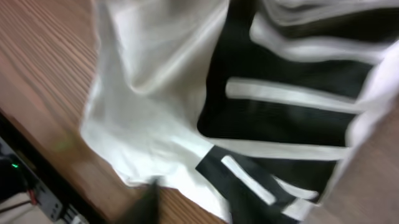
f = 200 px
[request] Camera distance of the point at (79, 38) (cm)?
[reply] Roughly 23.1cm
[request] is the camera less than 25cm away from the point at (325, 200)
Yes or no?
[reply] Yes
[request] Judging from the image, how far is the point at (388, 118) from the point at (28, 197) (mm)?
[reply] Roughly 458mm
